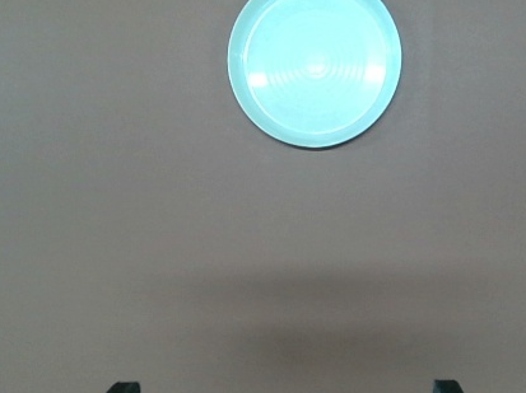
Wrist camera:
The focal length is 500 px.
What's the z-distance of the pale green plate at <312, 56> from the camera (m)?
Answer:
0.53
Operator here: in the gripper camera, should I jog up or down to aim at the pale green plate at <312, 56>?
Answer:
up
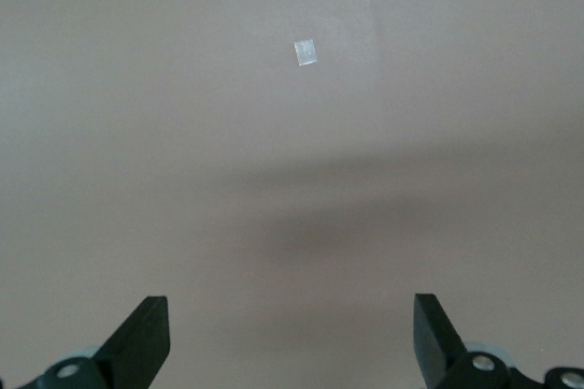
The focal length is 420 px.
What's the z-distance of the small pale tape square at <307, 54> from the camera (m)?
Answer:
0.54
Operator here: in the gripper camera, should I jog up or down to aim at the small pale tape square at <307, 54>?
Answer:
up
